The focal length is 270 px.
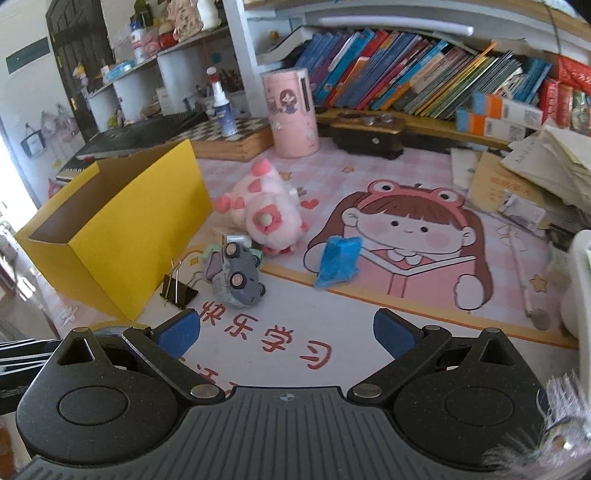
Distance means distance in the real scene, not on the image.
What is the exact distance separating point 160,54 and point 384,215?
85.3cm

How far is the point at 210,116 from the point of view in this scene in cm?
75.4

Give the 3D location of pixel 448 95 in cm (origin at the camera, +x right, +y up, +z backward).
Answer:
(32.0, 29.5, -41.2)

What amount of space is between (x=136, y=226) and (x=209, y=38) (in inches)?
28.71

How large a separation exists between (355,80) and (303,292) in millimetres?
485

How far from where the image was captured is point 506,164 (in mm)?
330

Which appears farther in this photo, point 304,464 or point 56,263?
point 56,263

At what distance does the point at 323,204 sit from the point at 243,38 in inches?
16.88

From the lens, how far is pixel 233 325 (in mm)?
242

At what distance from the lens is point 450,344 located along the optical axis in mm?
75

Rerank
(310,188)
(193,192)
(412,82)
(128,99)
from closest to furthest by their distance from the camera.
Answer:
(193,192)
(310,188)
(412,82)
(128,99)

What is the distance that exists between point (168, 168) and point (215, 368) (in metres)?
0.231

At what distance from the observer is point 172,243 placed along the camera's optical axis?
0.321 metres

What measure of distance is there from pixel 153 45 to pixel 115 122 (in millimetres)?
627

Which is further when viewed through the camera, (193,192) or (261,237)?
(193,192)

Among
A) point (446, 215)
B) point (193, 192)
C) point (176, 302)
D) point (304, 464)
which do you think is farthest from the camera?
point (193, 192)

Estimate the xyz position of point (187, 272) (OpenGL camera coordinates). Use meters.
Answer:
(-0.114, -0.031, -0.306)

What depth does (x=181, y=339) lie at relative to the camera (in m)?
0.108

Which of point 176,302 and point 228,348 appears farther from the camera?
point 176,302

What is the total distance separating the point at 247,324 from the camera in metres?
0.241

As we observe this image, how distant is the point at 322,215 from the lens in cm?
34.3

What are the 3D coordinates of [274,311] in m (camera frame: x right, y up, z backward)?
(-0.010, -0.060, -0.246)

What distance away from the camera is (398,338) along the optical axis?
103 mm
